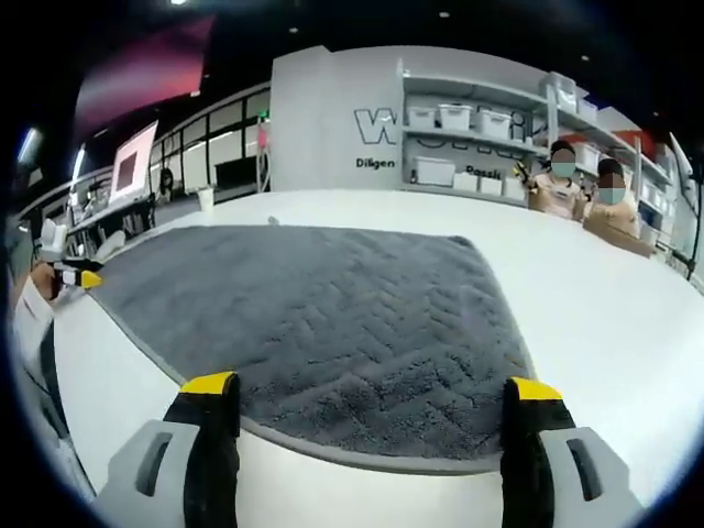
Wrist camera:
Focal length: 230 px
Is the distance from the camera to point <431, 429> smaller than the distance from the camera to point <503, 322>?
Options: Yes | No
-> Yes
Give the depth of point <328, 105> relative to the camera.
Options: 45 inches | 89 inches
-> 89 inches
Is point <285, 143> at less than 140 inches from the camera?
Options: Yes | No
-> Yes
